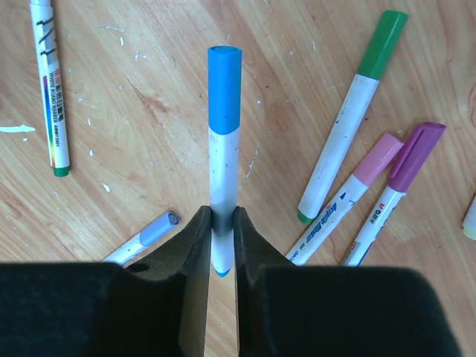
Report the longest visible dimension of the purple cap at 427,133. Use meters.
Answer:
approximately 0.041 meters
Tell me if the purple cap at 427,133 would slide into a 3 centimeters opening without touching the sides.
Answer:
yep
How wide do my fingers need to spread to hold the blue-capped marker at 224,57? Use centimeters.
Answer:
approximately 1.2 centimeters
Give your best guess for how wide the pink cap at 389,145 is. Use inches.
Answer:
approximately 0.4 inches
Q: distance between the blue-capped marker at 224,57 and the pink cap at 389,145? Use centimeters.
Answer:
approximately 11.1 centimeters
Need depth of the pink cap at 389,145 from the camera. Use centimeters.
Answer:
approximately 15.9 centimeters
